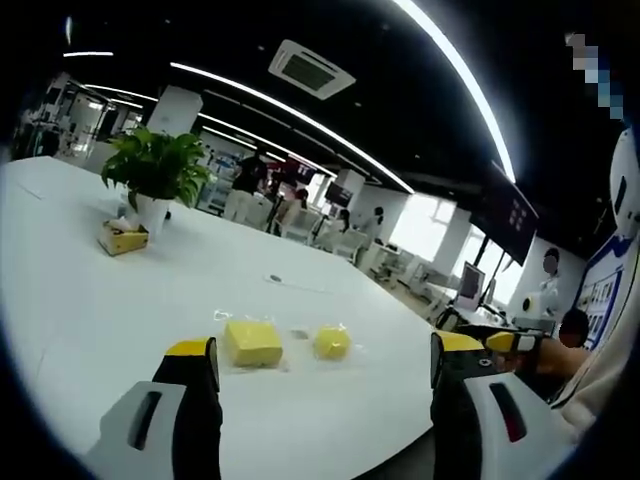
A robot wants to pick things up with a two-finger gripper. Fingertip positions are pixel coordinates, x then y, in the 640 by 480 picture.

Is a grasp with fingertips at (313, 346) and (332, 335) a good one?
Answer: Yes

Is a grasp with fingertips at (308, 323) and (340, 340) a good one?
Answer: No

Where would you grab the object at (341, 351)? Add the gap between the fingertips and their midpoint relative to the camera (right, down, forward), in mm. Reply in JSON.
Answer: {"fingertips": [[313, 336], [347, 355]], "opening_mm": 90, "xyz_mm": [15, 239, 434]}

